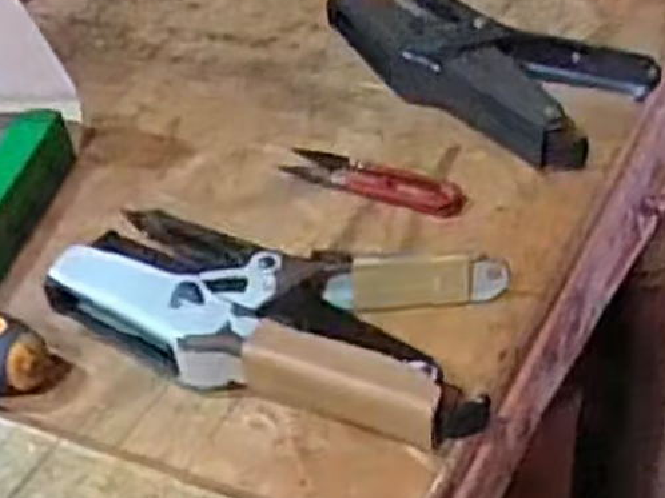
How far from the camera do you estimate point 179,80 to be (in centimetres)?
63.4

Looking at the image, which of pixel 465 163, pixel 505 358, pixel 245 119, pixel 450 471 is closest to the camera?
pixel 450 471

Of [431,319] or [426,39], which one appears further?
[426,39]

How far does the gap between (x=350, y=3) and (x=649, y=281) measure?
42.3cm

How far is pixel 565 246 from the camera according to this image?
1.541 feet

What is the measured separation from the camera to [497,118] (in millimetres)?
522

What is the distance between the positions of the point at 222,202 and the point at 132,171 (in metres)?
0.061

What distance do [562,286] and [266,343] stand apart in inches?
5.82

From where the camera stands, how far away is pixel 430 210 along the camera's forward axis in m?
0.497

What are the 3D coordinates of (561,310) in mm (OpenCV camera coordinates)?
(102, 27, 467)

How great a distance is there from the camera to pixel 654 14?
24.45 inches

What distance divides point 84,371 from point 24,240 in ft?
0.355

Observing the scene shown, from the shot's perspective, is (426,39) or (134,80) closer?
(426,39)

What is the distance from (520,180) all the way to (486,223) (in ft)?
0.118

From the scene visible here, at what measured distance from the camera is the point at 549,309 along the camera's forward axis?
455 mm

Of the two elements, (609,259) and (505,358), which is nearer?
(505,358)

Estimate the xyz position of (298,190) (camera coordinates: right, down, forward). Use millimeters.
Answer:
(-17, -29, 525)

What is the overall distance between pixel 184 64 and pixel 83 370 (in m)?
0.261

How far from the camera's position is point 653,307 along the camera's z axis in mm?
915

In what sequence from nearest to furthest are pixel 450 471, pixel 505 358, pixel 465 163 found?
pixel 450 471
pixel 505 358
pixel 465 163

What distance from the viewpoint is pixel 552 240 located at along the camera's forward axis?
467 millimetres

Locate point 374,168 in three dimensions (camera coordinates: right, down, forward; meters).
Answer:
(0.021, -0.040, 0.526)

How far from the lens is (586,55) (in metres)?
0.559
